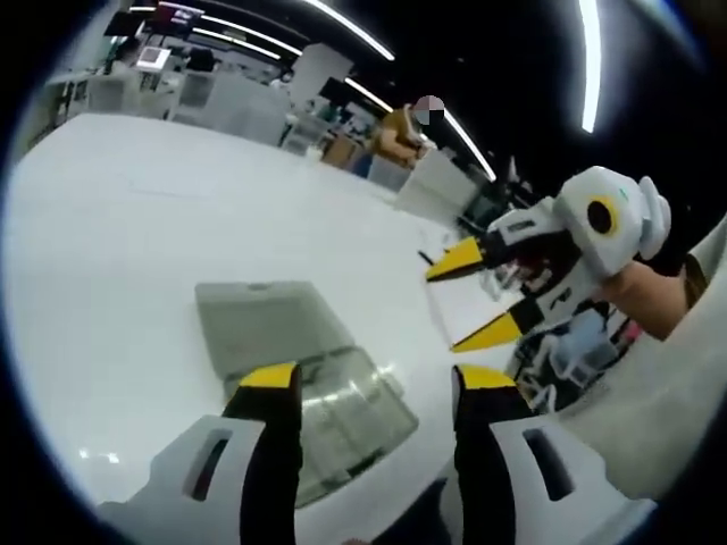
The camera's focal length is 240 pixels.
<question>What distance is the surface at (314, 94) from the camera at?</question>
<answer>357.5 centimeters.</answer>
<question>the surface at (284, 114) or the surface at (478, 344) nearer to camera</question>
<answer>The surface at (478, 344).</answer>
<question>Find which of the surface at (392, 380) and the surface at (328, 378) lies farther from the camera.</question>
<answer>The surface at (392, 380).</answer>
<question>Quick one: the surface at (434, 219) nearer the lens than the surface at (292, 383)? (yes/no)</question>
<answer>No.</answer>
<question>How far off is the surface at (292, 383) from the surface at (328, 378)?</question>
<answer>19.1 centimeters.</answer>
